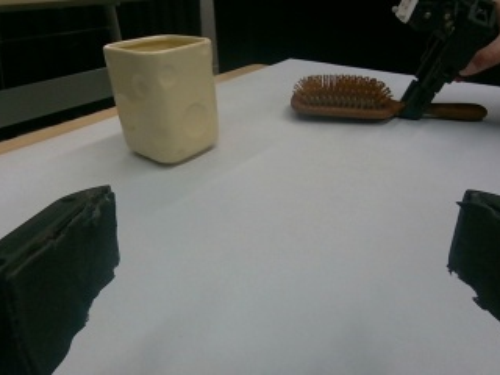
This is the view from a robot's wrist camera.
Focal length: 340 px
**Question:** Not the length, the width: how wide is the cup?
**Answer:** approx. 3.7 inches

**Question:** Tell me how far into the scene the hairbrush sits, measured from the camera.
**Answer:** approx. 16.6 inches

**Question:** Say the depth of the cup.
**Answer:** approx. 11.3 inches

